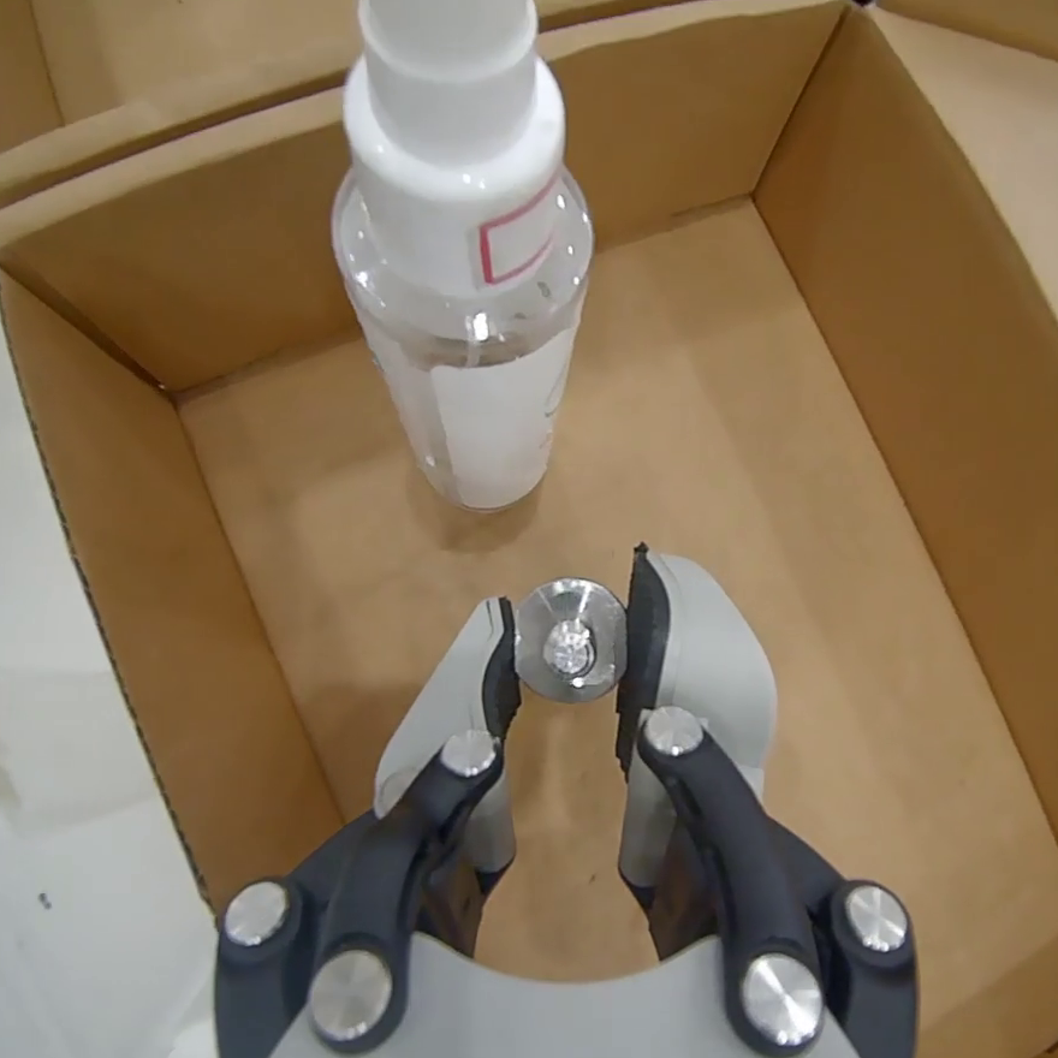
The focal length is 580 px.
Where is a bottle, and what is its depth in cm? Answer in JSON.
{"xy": [459, 212], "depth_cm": 6.7}
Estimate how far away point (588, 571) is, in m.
0.18
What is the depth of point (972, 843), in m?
0.18
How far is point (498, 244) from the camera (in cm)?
7.2
